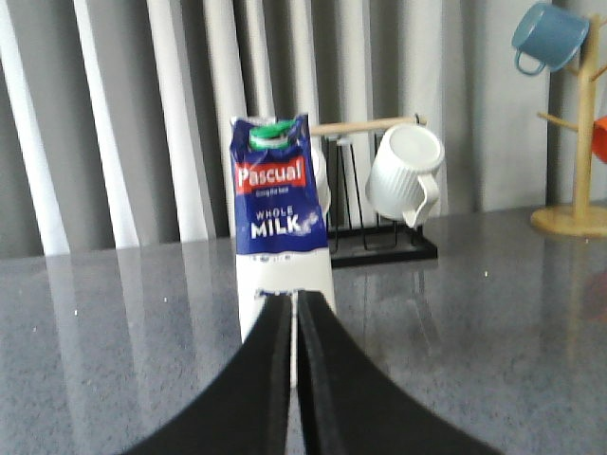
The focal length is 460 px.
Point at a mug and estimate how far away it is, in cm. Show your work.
Pixel: (401, 189)
Endpoints: (391, 218), (424, 128)
Size in the image = √((424 − 391)² + (218 − 128)²) = 96 px
Physical size ≈ 11.9 cm
Depth = focal length × physical size / size in the image = 460 × 11.9 / 96 = 57.0 cm
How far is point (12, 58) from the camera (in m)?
0.675
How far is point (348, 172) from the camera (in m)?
0.737
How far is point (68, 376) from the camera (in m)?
0.397
